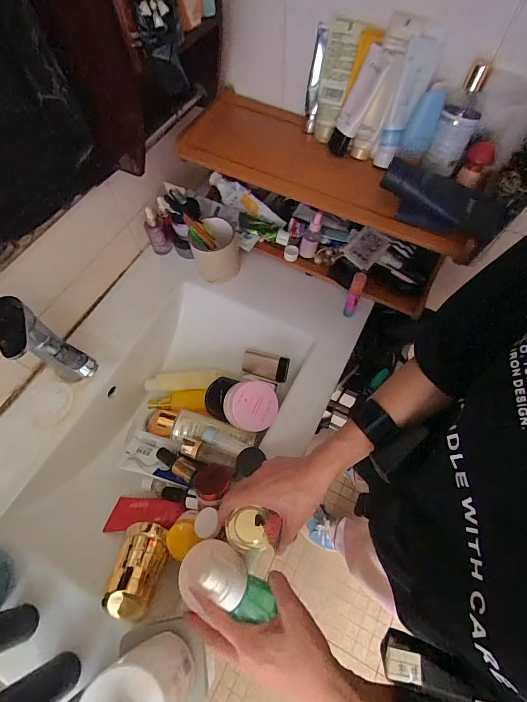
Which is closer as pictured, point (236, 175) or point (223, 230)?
point (236, 175)

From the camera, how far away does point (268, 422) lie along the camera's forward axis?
53.9cm

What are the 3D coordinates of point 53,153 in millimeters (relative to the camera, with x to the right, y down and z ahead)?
(-267, -251, 437)

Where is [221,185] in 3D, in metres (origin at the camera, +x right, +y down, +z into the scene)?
(-0.081, -0.320, 0.665)

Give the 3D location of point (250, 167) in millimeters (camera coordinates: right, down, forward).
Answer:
(-21, -291, 545)

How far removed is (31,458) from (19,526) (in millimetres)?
94

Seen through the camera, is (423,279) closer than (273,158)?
No

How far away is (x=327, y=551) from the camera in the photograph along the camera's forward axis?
3.553ft

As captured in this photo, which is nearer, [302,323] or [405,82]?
[405,82]

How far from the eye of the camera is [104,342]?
60.9 cm

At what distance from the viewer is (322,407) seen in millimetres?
564

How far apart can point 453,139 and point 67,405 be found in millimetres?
710

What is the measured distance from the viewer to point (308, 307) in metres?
0.65

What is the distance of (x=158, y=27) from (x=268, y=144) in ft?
0.76

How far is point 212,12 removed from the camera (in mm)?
470

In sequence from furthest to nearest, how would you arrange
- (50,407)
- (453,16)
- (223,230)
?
1. (223,230)
2. (50,407)
3. (453,16)

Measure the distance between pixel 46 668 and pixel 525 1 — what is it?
3.102 ft

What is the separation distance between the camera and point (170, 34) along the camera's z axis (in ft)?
1.23

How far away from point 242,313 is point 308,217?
23.4 centimetres

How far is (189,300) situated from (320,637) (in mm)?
530

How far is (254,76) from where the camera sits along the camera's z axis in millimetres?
642

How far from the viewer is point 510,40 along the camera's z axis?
0.44m

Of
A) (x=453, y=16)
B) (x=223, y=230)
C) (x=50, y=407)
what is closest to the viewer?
(x=453, y=16)
